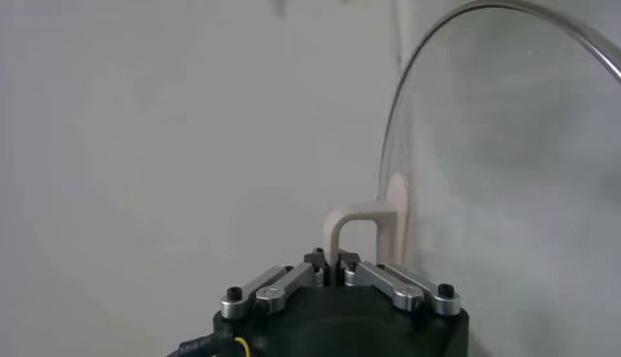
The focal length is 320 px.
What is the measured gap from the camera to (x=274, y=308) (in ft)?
0.510

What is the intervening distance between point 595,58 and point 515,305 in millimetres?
214

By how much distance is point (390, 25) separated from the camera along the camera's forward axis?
51.6 cm

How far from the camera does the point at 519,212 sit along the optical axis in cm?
26.7

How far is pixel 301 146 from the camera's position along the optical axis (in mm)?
548

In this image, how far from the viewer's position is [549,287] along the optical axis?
24.4cm

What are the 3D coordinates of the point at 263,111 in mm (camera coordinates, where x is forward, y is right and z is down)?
(536, -84, -118)

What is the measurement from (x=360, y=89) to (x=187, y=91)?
11.34 inches

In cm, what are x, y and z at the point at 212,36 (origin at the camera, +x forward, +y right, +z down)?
(51.3, -16.3, -23.5)

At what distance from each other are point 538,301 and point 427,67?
0.291 meters

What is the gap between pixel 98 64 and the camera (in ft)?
1.683

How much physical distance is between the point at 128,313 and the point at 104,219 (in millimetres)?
184

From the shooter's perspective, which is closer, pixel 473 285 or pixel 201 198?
pixel 473 285

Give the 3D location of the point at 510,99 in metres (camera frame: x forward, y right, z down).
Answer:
(0.261, 0.163, -0.068)

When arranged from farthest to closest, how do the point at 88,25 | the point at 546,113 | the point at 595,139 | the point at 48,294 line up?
1. the point at 48,294
2. the point at 88,25
3. the point at 546,113
4. the point at 595,139

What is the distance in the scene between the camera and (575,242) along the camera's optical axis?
0.214 meters

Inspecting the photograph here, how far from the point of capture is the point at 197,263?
57.7 centimetres

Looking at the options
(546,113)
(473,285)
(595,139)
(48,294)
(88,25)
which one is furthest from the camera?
(48,294)

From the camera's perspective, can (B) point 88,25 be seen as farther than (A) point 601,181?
Yes

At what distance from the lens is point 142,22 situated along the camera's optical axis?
0.505 meters

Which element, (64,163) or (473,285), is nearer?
(473,285)

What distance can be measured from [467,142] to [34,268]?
0.732 meters

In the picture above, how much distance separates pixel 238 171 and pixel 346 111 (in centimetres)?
21.3
